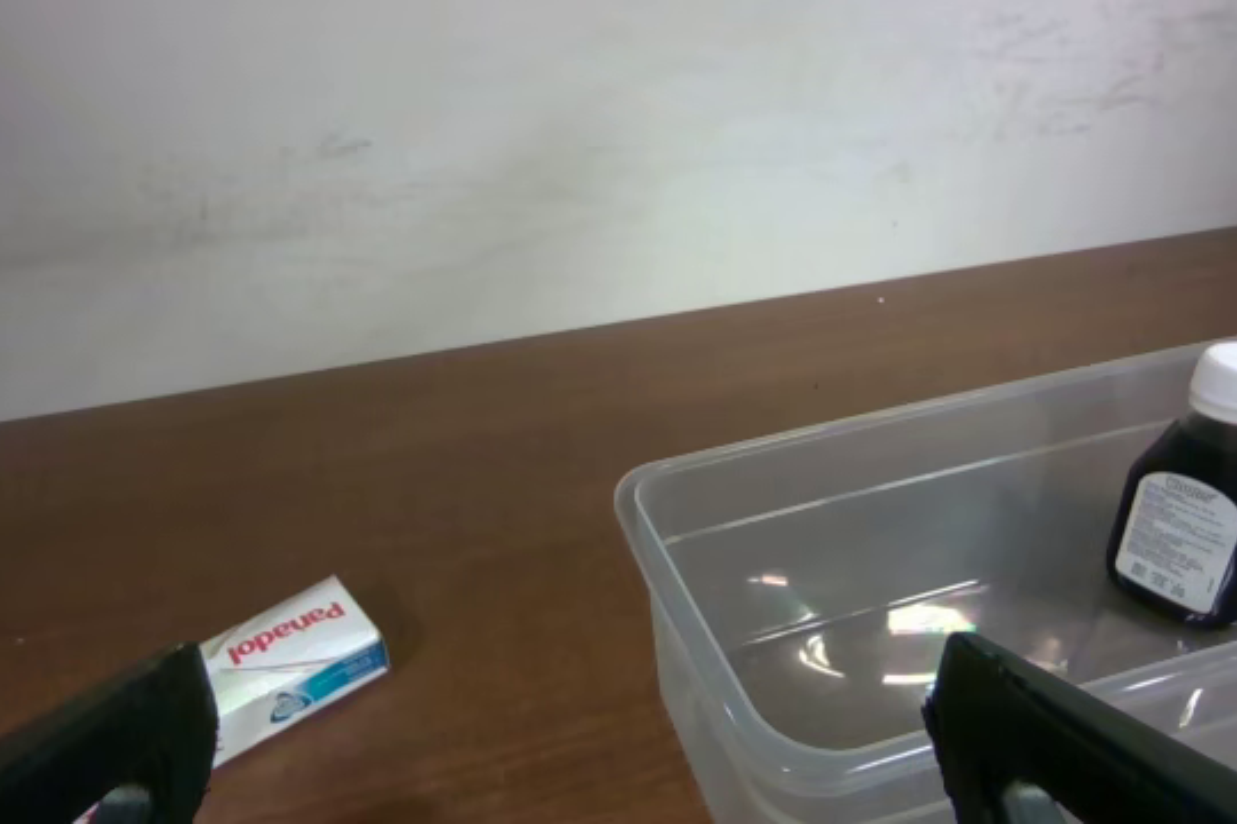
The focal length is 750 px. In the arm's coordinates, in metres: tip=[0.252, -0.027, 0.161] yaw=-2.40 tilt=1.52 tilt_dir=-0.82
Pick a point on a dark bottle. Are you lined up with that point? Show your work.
Dark bottle: at (1210, 506)
Going straight down, the gripper lands: below the picture
Offset right in the picture ≈ 0.228 m
Offset up in the picture ≈ 0.157 m
Picture right, in the arm's axes = (cos(yaw), sin(yaw)) = (cos(-2.40), sin(-2.40)) = (-0.737, -0.675)
Picture up, in the arm's axes = (-sin(yaw), cos(yaw)) = (0.675, -0.737)
Move = offset right × picture right + offset up × picture up = 0.228 × (-0.737, -0.675) + 0.157 × (0.675, -0.737) = (-0.062, -0.270) m
Target = tip + move = (0.252, -0.027) + (-0.062, -0.270) = (0.190, -0.297) m
Length of the move = √((-0.062)² + (-0.270)²) = 0.277 m
Lined up (within 0.02 m)? 0.277 ≥ 0.02, so no
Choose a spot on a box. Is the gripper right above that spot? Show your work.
Box: at (305, 653)
Going straight down, the gripper lands: below the picture
Offset right in the picture ≈ -0.123 m
Offset up in the picture ≈ 0.148 m
Picture right, in the arm's axes = (cos(yaw), sin(yaw)) = (cos(-2.40), sin(-2.40)) = (-0.737, -0.675)
Picture up, in the arm's axes = (-sin(yaw), cos(yaw)) = (0.675, -0.737)
Move = offset right × picture right + offset up × picture up = -0.123 × (-0.737, -0.675) + 0.148 × (0.675, -0.737) = (0.191, -0.026) m
Target = tip + move = (0.252, -0.027) + (0.191, -0.026) = (0.443, -0.053) m
Length of the move = √(0.191² + (-0.026)²) = 0.193 m
Lined up (within 0.02 m)? 0.193 ≥ 0.02, so no
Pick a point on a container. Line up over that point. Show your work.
Container: at (855, 536)
Going straight down, the gripper lands: below the picture
Offset right in the picture ≈ 0.103 m
Offset up in the picture ≈ 0.173 m
Picture right, in the arm's axes = (cos(yaw), sin(yaw)) = (cos(-2.40), sin(-2.40)) = (-0.737, -0.675)
Picture up, in the arm's axes = (-sin(yaw), cos(yaw)) = (0.675, -0.737)
Move = offset right × picture right + offset up × picture up = 0.103 × (-0.737, -0.675) + 0.173 × (0.675, -0.737) = (0.041, -0.197) m
Target = tip + move = (0.252, -0.027) + (0.041, -0.197) = (0.293, -0.224) m
Length of the move = √(0.041² + (-0.197)²) = 0.201 m
Lined up before moving (within 0.02 m)? 0.201 ≥ 0.02, so no
